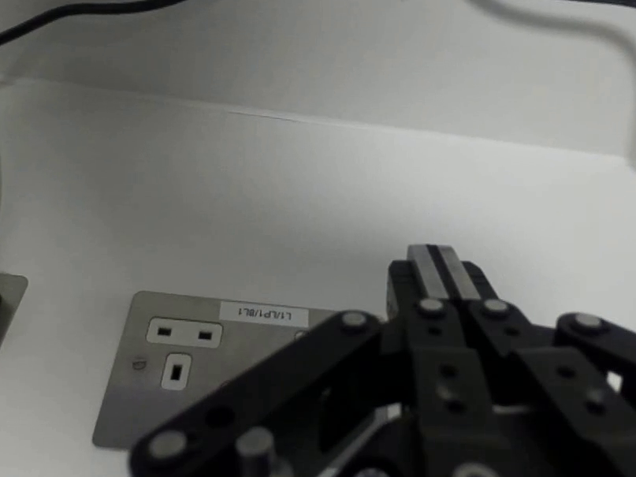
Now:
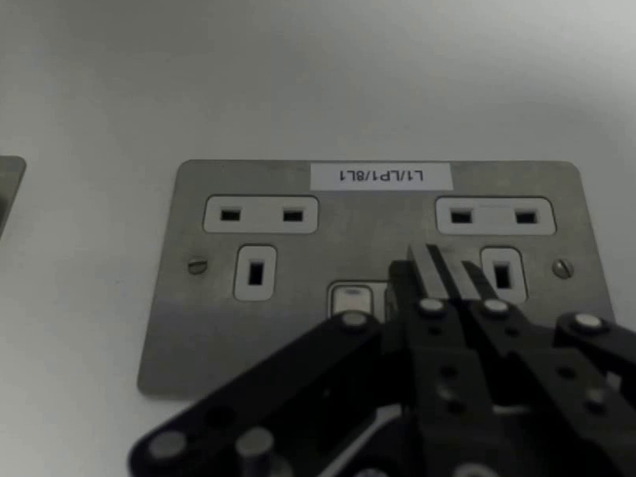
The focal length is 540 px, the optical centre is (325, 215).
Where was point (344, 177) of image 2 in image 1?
[241, 312]
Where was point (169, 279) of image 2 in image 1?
[119, 371]
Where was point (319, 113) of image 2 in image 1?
[231, 266]
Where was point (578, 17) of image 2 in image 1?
[404, 218]
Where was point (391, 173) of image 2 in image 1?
[271, 313]
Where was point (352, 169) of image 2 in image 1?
[247, 307]
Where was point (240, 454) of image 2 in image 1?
on the gripper
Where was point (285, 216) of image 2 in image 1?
[200, 335]
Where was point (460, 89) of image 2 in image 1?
[323, 259]
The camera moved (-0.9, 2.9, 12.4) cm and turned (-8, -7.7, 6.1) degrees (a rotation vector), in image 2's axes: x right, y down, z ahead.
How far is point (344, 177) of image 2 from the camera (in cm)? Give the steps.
Same point in image 1: (241, 312)
Lens distortion: small
Corrected for the turn = (241, 312) rotated by (8, 7.7, -6.1) degrees = (321, 239)
Disparity in y = 239 - 177 = 62 px
Pixels from centre = 239 - 215 = 24 px
Depth = (focal length * move down - pixels from centre * move ahead) / disparity = (540 * 2.9 - 24 * 12.4) / 62 = (1566 - 297.6) / 62 = 1268.4 / 62 = 20.5 cm
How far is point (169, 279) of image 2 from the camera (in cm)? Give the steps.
Same point in image 1: (119, 371)
Lens distortion: small
Corrected for the turn = (119, 371) rotated by (8, 7.7, -6.1) degrees = (216, 303)
Disparity in x = 216 - 169 = 47 px
Pixels from centre = 216 - 325 = -109 px
Depth = (focal length * move right - pixels from centre * move ahead) / disparity = (540 * (-0.9) - (-109) * 12.4) / 47 = (-486 - (-1351.6)) / 47 = 865.6 / 47 = 18.4 cm
